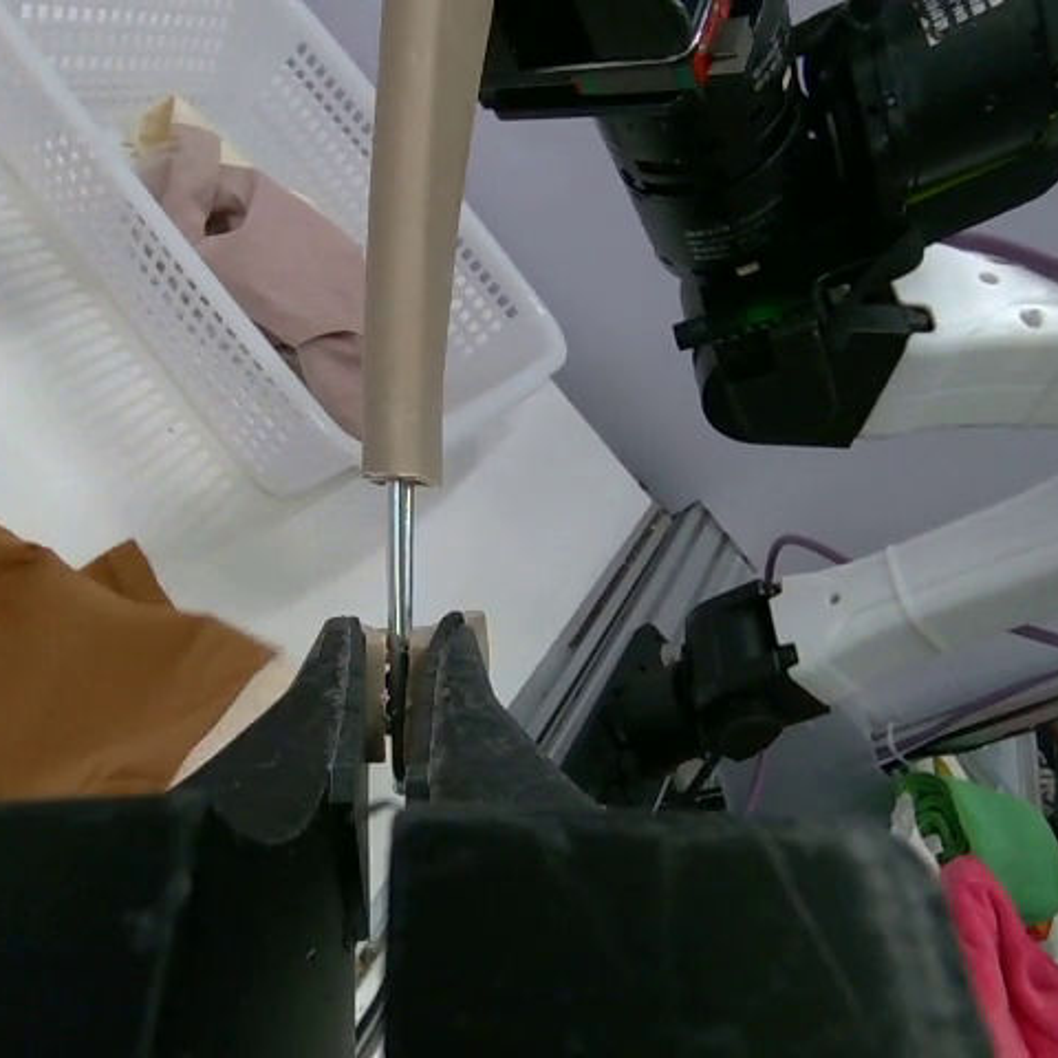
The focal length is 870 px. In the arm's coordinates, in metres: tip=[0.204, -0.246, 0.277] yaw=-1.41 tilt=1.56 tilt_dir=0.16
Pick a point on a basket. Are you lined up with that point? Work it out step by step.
Basket: pixel (122, 243)
Spot straight below the gripper: (4, 948)
Gap right in the picture ≈ -0.055 m (measured in the arm's xy plane; from this camera angle, the point appears right of the landing spot)
Gap up in the picture ≈ 0.322 m
Picture right, in the arm's axes = (cos(yaw), sin(yaw)) = (cos(-1.41), sin(-1.41)) = (0.160, -0.987)
Picture up, in the arm's axes = (-sin(yaw), cos(yaw)) = (0.987, 0.160)
Move = gap right × picture right + gap up × picture up = -0.055 × (0.160, -0.987) + 0.322 × (0.987, 0.160) = (0.309, 0.106) m
New position = tip + move = (0.204, -0.246) + (0.309, 0.106) = (0.513, -0.140) m
Length of the move = √(0.309² + 0.106²) = 0.327 m
Lined up (within 0.02 m)? 0.327 ≥ 0.02, so no
